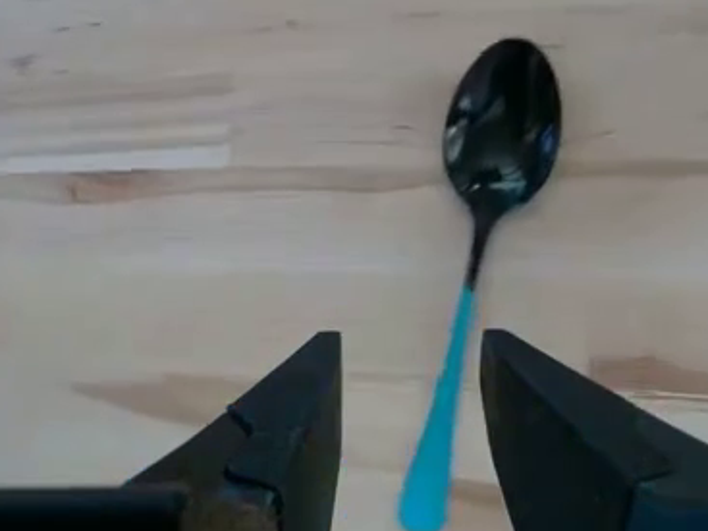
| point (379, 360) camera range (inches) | 11 |
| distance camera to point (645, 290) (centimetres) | 24 |
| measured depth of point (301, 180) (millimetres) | 264 |
